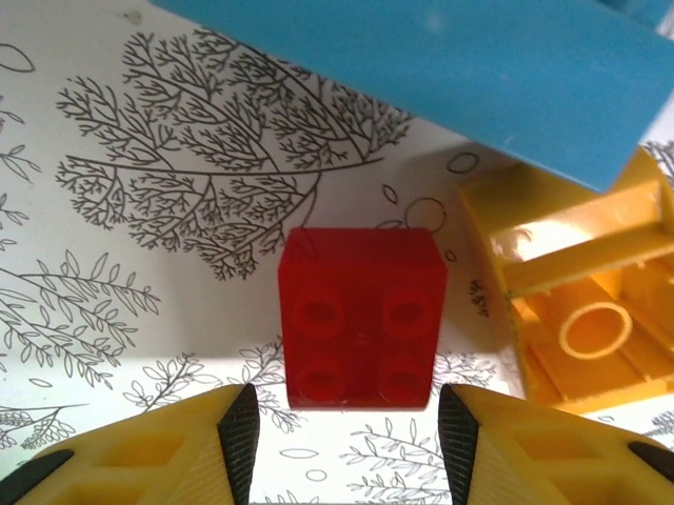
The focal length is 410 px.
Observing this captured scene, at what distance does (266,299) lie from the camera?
100mm

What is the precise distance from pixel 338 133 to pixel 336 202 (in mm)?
15

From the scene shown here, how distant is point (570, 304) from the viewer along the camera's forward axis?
0.077 m

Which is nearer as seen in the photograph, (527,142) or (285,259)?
(527,142)

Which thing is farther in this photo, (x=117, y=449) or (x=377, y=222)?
(x=377, y=222)

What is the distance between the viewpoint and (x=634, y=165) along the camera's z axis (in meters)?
0.069

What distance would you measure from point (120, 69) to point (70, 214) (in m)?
0.035

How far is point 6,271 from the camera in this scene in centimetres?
9.8

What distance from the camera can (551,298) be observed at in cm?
8.0

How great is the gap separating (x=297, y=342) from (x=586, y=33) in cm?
6.8

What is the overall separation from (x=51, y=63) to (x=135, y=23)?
0.062ft

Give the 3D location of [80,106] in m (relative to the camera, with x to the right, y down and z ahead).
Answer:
(-0.052, -0.029, 0.081)

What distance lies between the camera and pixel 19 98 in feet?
0.264

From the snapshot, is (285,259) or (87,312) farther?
(87,312)

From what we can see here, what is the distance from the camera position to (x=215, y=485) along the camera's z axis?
0.066m

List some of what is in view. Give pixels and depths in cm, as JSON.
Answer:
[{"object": "red four-stud lego", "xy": [360, 319], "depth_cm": 8.1}, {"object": "blue lego", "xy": [442, 74], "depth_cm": 5.0}, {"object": "upturned yellow lego", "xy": [585, 305], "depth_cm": 7.5}]

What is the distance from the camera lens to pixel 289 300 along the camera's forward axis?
0.079 meters

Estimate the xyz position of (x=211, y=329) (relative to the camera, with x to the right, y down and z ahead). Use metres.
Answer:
(-0.033, 0.020, 0.105)
